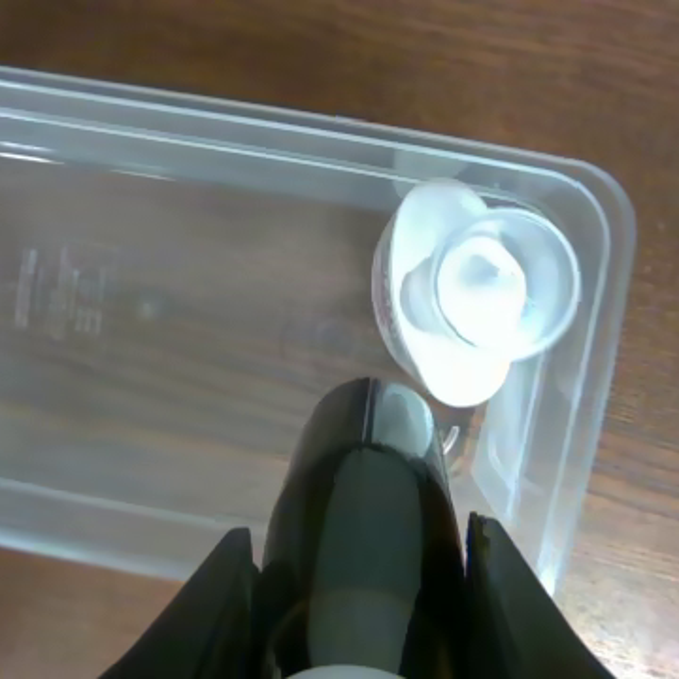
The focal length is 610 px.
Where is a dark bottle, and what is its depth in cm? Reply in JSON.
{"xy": [359, 595], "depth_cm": 7.7}
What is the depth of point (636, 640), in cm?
26.9
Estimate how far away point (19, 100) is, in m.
0.267
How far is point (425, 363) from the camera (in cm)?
16.5
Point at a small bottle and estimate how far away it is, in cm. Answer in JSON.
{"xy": [476, 264], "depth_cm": 15.0}
